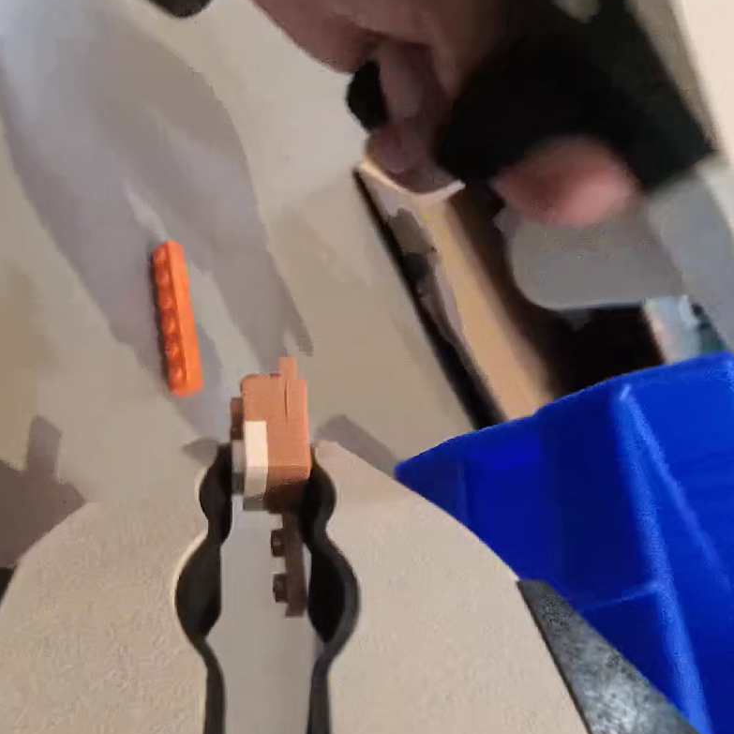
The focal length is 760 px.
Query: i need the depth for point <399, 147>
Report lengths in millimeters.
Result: About 226 millimeters.
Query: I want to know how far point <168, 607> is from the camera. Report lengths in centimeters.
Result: About 8 centimeters.
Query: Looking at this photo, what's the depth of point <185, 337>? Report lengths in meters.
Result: About 0.22 meters.
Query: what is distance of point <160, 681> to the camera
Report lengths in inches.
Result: About 3 inches.
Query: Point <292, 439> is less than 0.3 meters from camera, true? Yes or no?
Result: Yes.
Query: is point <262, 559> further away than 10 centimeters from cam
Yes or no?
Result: Yes.
